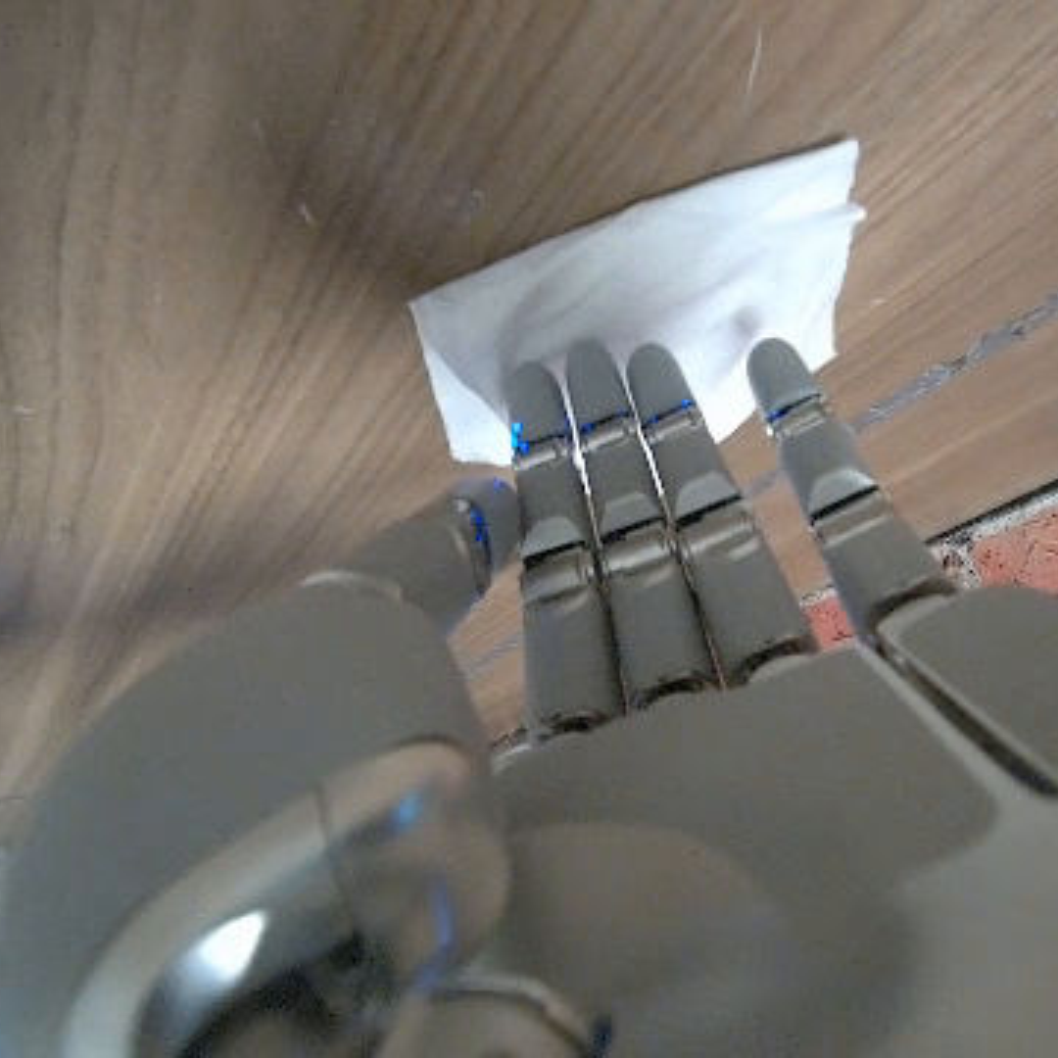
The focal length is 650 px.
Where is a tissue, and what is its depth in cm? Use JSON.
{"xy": [656, 271], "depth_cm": 15.5}
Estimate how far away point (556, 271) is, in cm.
15.2
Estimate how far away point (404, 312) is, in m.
0.16
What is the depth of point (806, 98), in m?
0.14
